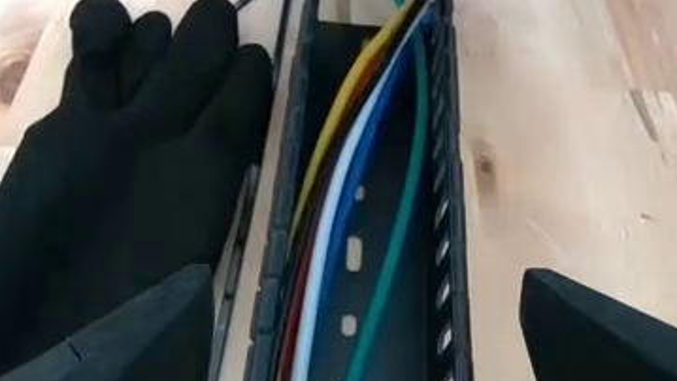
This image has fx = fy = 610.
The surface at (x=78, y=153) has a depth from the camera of 191 millimeters.
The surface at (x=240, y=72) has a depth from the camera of 229 millimeters.
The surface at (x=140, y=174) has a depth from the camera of 199 millimeters.
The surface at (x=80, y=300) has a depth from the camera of 173 millimeters.
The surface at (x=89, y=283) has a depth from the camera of 176 millimeters.
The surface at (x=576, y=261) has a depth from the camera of 205 millimeters.
